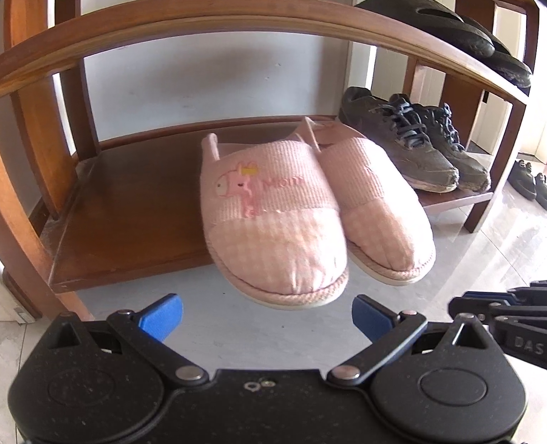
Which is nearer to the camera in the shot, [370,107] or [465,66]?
[465,66]

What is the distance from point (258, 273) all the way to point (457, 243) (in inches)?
15.55

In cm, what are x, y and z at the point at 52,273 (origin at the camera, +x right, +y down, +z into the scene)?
(-20.2, 4.5, 17.5)

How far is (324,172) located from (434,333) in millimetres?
173

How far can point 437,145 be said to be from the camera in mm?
323

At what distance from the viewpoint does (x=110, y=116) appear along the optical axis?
0.424 metres

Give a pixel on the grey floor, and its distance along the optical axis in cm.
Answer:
(188, 312), 26.9 cm

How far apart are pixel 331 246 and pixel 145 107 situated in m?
0.463

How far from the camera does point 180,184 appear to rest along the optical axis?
286 millimetres

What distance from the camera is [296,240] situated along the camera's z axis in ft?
0.565

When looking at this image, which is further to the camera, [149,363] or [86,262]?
[86,262]

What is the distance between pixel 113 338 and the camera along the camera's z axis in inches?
2.93

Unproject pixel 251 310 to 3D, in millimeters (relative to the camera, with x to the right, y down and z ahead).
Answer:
(-24, 96, 278)

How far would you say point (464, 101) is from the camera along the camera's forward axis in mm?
365

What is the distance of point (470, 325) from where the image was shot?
0.073 m

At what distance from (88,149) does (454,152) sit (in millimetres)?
568

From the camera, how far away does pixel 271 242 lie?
0.563 feet

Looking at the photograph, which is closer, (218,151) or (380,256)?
(380,256)

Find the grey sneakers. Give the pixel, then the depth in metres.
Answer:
(401,150), 0.297 metres
